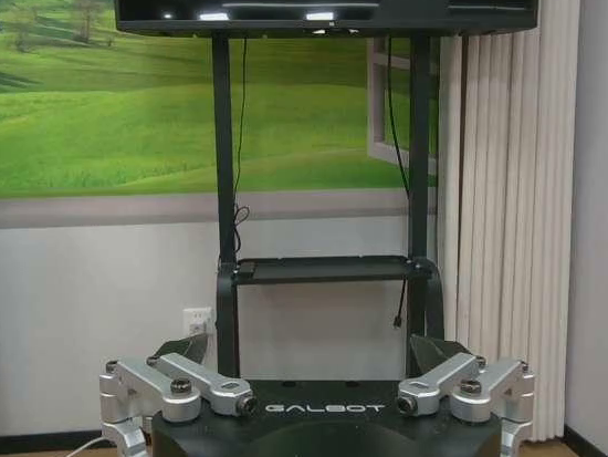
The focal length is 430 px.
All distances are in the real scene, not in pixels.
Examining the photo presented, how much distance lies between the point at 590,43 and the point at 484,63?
11.67 inches

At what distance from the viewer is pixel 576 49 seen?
1.196m

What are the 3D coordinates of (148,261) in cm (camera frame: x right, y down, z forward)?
(-45.9, 9.8, 125.7)

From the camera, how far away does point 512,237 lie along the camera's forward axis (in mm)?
1230

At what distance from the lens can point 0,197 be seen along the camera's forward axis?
1.185m

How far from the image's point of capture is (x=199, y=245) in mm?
1271

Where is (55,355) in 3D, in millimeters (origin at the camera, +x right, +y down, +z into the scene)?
(-746, 382, 1253)

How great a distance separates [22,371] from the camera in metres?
1.246

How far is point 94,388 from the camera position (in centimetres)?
122.7

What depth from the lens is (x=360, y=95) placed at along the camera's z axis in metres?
1.283

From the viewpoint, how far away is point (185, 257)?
127.0cm

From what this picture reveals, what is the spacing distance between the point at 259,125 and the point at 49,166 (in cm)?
60.4

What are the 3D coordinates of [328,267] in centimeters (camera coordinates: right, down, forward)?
(6.3, 10.1, 111.9)

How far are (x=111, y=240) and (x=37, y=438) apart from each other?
660 millimetres

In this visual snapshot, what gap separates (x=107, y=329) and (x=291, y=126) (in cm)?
81.2

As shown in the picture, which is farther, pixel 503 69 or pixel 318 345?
pixel 318 345

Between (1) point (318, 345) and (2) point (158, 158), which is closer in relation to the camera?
(2) point (158, 158)

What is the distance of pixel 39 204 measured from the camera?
120.1cm

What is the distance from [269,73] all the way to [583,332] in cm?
116.7

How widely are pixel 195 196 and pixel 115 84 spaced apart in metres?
0.375
